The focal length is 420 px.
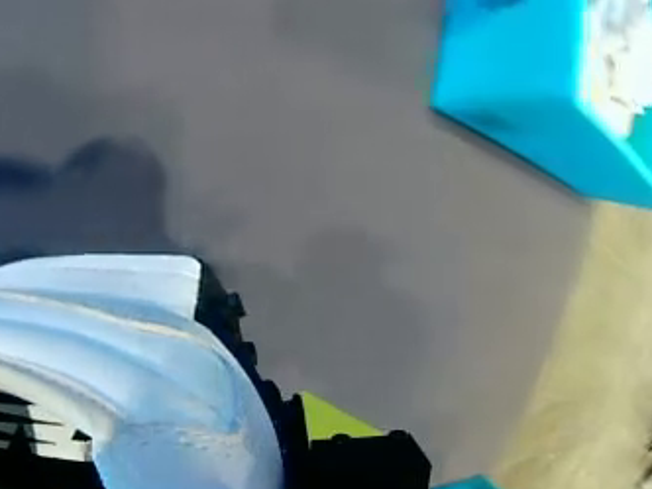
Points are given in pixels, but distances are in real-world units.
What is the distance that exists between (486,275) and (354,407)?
0.597ft

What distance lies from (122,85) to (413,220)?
24.4 cm

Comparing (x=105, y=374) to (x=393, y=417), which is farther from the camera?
(x=393, y=417)

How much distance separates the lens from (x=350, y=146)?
30.0 centimetres

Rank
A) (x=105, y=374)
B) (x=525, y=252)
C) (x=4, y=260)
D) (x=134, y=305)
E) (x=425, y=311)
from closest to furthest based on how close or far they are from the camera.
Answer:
(x=105, y=374)
(x=134, y=305)
(x=4, y=260)
(x=425, y=311)
(x=525, y=252)

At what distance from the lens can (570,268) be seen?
476 millimetres

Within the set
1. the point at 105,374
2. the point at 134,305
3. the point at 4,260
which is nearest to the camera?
the point at 105,374

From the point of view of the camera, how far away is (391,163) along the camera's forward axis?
1.048 feet

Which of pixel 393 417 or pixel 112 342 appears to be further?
pixel 393 417

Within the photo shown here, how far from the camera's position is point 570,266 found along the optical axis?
18.69 inches

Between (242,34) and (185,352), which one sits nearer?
(185,352)

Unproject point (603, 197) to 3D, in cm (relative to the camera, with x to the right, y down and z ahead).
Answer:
(34.5, -5.6, 42.3)

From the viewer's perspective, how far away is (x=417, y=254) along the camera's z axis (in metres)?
0.349

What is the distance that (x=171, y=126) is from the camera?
24.3cm

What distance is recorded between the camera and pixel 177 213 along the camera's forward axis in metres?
0.257

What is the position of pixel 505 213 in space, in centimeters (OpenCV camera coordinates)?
(18.3, -3.1, 39.2)

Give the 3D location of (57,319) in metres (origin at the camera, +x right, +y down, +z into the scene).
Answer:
(-0.057, 0.016, 0.074)

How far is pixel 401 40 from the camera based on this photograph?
30.1cm

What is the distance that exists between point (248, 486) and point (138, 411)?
25 millimetres

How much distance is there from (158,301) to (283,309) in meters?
0.200

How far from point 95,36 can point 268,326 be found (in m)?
0.239

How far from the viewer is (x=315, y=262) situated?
308 mm

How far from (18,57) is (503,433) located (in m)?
0.658
